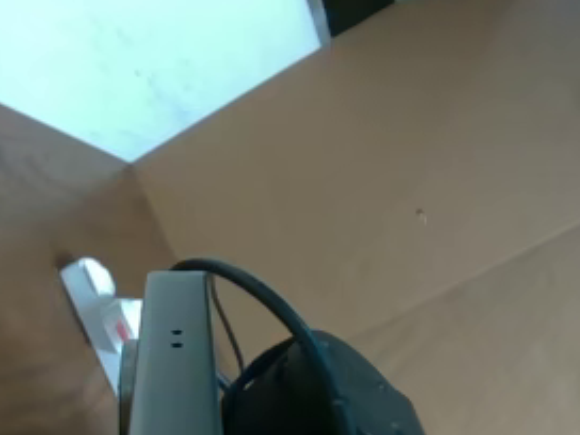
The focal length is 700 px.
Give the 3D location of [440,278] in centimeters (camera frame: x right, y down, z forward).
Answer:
(21.0, 8.9, 103.1)

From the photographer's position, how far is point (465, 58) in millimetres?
1064

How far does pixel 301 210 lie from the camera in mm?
1065

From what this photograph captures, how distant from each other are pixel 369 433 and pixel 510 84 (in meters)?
0.904

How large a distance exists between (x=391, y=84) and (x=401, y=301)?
322 mm

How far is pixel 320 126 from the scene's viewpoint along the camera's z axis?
42.36 inches

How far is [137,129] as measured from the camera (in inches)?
39.69

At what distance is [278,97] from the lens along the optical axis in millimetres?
1089

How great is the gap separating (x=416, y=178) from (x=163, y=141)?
39.5 centimetres

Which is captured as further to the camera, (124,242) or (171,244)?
(171,244)

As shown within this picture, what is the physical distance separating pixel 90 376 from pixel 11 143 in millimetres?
272

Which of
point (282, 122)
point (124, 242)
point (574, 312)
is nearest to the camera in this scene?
point (124, 242)

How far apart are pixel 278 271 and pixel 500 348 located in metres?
0.330

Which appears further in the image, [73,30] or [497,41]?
[497,41]

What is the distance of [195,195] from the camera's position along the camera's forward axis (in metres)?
1.088

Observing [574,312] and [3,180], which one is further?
[574,312]

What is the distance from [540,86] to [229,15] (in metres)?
0.476

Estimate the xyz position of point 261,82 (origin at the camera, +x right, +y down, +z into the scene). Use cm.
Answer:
(-4.9, -20.8, 109.0)

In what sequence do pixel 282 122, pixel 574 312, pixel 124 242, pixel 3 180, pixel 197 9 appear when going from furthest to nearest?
pixel 282 122
pixel 574 312
pixel 124 242
pixel 197 9
pixel 3 180

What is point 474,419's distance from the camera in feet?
3.280

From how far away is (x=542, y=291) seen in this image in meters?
1.013

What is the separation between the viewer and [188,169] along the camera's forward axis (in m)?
1.094

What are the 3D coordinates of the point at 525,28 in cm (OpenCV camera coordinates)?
(33.0, -26.8, 106.2)
